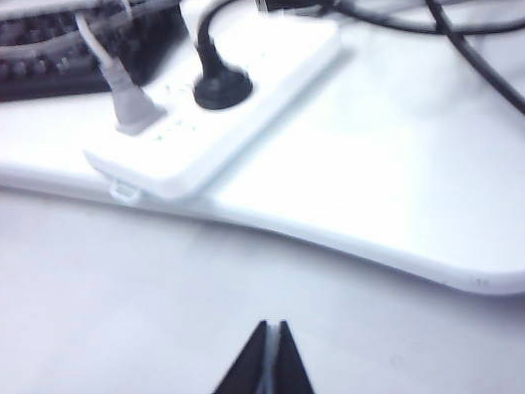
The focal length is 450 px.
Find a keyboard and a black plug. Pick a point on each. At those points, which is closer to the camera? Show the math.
Keyboard: at (66, 70), depth ≈ 38.4 cm
Black plug: at (223, 85), depth ≈ 27.7 cm
Depths: 27.7 < 38.4
Answer: black plug
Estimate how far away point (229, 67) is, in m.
0.282
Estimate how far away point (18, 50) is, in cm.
41.8
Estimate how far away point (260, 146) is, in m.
0.287
